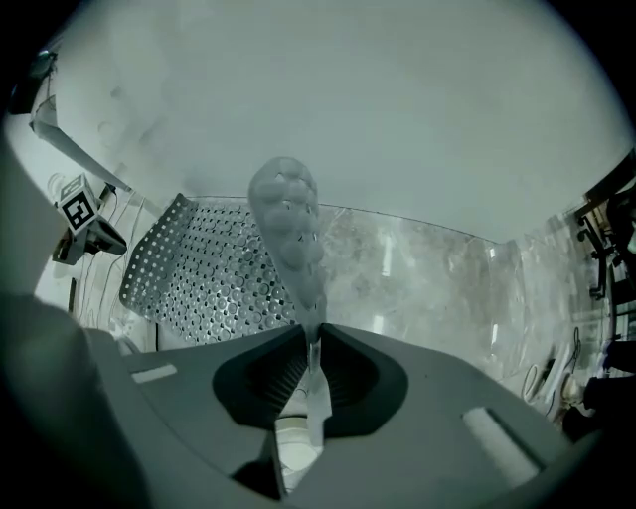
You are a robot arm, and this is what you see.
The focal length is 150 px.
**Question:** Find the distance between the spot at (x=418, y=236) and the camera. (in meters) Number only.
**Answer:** 0.265

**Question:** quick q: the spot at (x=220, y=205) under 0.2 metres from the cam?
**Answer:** no

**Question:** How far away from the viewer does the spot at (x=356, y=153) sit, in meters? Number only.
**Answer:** 0.185

